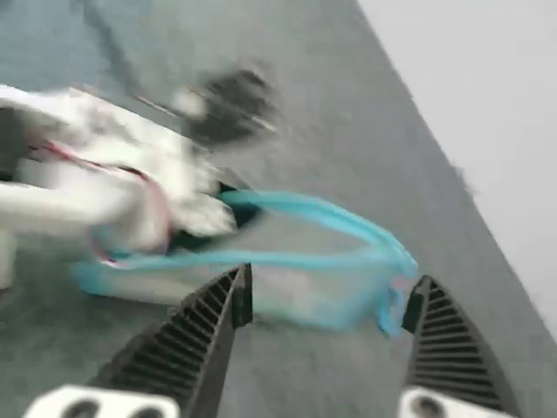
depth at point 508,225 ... 0.557m
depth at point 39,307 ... 0.280m
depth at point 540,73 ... 0.477m
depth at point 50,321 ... 0.278m
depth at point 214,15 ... 0.495m
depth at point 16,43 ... 0.381m
